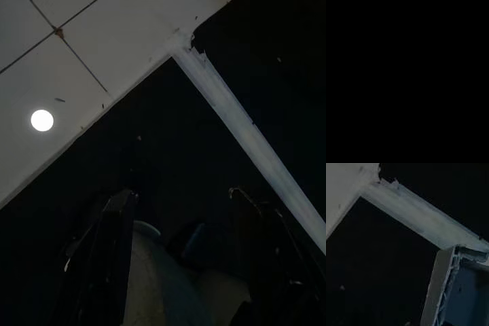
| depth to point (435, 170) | 29 inches |
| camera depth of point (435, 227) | 28 inches |
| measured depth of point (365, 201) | 30 inches |
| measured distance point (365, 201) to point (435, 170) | 6 inches |
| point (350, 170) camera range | 30 inches |
